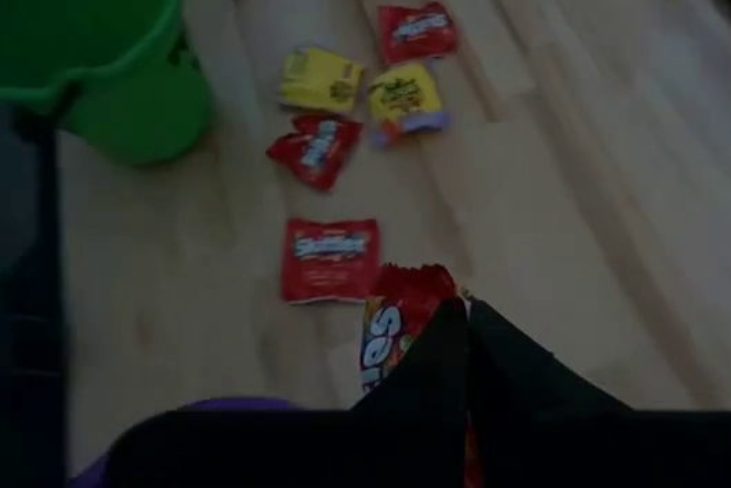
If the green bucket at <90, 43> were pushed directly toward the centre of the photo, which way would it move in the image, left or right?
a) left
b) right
b
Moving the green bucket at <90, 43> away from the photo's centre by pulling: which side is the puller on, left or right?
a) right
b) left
b
